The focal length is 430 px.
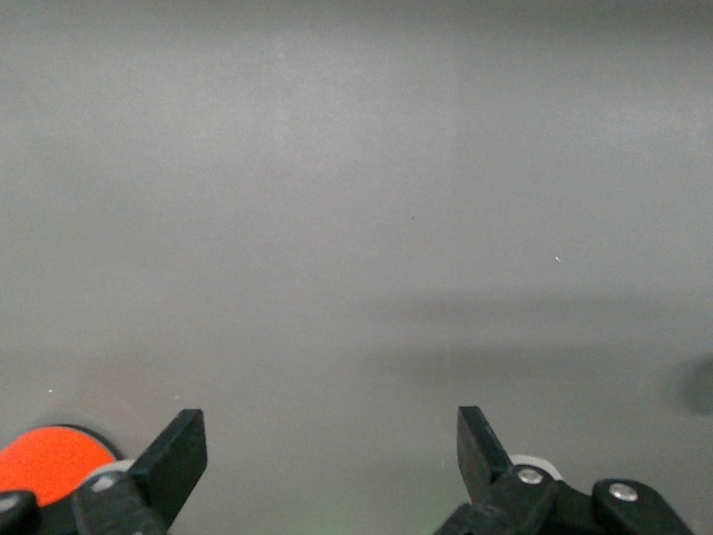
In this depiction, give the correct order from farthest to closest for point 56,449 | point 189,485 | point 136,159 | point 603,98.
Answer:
point 56,449 > point 136,159 > point 603,98 > point 189,485

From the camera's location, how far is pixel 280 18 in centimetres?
50.7

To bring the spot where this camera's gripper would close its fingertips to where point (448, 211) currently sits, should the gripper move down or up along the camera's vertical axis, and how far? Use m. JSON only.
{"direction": "up", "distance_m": 0.138}

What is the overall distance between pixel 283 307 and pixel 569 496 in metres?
0.489

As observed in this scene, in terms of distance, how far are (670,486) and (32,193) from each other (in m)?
0.944

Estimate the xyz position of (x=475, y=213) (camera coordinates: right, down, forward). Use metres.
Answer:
(0.144, -0.073, 0.538)

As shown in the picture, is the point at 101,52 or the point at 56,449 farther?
the point at 56,449

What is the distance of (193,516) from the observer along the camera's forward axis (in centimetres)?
63.5

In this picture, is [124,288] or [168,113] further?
[124,288]

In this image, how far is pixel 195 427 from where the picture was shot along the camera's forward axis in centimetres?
14.5

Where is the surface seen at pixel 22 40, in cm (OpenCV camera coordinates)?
(-41.1, -28.2, 52.4)

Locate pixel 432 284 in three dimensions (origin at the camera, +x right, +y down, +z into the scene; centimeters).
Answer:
(9.4, 1.6, 55.7)

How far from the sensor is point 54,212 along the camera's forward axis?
560 millimetres

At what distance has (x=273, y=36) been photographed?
0.510m

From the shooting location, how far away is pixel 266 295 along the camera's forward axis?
1.864 feet

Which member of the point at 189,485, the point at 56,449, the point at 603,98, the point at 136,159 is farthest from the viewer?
the point at 56,449

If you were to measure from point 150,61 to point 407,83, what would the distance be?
313 mm

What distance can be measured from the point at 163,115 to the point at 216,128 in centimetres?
6.9

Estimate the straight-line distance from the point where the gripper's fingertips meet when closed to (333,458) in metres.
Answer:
0.487

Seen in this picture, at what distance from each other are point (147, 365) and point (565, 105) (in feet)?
2.084

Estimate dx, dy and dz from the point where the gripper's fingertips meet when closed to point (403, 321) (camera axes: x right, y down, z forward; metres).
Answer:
(0.068, 0.002, 0.403)

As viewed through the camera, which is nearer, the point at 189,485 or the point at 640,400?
the point at 189,485

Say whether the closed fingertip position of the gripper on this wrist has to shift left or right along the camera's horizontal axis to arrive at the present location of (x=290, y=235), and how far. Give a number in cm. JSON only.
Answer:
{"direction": "left", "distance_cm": 7.9}

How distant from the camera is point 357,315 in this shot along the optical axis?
568mm

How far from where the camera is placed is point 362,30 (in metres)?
0.505

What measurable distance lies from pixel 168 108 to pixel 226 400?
390 millimetres

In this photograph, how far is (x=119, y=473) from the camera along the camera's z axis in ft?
0.468
